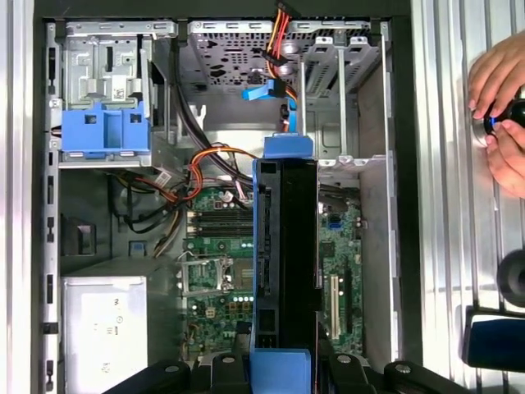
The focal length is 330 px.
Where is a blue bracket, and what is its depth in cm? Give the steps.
Location: (97, 131)
Edge pixels: (61, 131), (149, 129)
Span in the image = sqrt((149 - 61)^2 + (131 - 129)^2) = 88 px
Actual span: about 8.2 cm
Depth = focal length * actual span / span in the image = 330 * 8.2 / 88 = 30.7 cm
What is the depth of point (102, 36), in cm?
31.1
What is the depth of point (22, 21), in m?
0.476
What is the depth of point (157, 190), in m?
0.434
